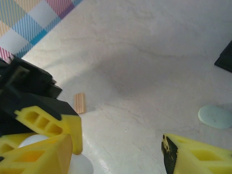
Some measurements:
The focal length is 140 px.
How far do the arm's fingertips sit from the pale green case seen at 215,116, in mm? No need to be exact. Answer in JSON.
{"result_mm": 279}
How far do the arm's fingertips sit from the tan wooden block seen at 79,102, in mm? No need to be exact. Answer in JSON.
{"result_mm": 332}
